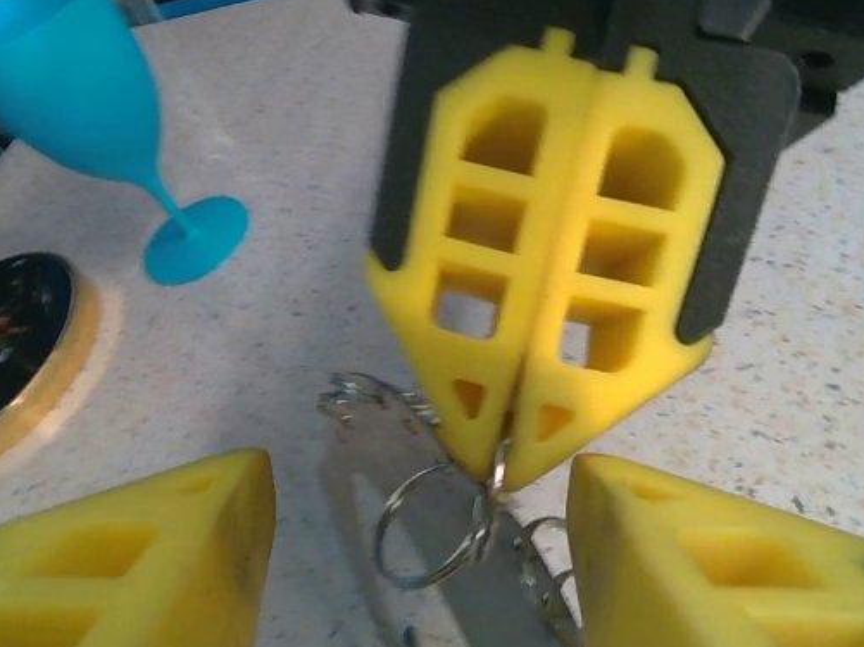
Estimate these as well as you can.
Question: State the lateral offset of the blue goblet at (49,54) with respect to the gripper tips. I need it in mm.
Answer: Left 166 mm.

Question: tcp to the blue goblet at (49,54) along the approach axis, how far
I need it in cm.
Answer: ~23.1 cm.

